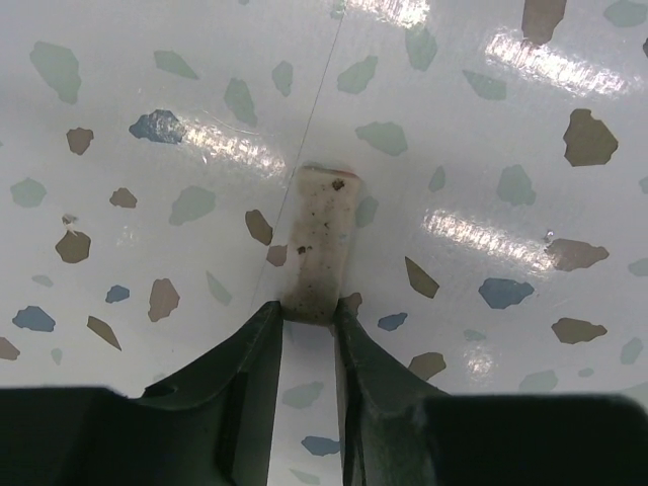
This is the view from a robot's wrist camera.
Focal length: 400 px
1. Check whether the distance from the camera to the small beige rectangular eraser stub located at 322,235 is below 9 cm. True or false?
False.
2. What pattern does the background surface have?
It has scattered irregular chips in green, brown and blue on a pale background, like terrazzo.
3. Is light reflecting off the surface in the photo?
Yes, in bright streaks
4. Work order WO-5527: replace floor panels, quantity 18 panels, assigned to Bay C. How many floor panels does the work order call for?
18 panels
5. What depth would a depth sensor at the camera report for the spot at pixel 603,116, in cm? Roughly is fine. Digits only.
12
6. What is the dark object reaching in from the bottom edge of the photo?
A gripper with two fingers
